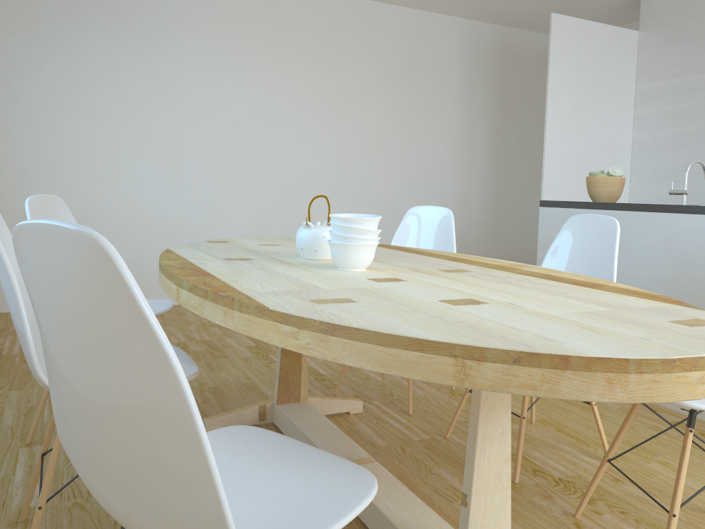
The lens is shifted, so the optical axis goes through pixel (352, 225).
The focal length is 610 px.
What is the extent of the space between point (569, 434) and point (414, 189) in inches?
141

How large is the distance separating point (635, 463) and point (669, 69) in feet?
12.1

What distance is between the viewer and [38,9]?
14.4 feet

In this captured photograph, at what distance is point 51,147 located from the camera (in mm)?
4473

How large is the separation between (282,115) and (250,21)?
0.80 meters

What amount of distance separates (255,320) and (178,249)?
1103 mm

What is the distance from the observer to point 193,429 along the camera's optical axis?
686 millimetres

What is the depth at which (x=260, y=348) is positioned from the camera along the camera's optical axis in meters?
3.65

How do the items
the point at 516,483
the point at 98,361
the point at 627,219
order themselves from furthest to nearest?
the point at 627,219 > the point at 516,483 > the point at 98,361

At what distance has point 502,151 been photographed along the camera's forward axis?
20.6 ft

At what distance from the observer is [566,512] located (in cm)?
186

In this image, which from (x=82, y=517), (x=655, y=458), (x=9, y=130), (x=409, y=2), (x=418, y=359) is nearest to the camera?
(x=418, y=359)

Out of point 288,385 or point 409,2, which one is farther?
point 409,2

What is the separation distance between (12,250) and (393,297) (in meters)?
1.01

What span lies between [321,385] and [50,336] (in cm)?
231

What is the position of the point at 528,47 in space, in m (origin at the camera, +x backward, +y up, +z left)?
(-6.34, 1.85, -1.83)

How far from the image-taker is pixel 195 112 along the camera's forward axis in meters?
4.91

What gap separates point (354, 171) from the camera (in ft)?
18.2

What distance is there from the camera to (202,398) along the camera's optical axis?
2751mm

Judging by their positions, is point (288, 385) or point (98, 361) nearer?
point (98, 361)

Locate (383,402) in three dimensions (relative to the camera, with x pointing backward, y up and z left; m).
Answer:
(-2.78, -0.81, -0.14)

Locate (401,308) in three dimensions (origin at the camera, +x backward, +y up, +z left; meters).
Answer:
(-1.18, -0.16, -0.10)

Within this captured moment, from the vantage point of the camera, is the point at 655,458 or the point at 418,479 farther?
the point at 655,458
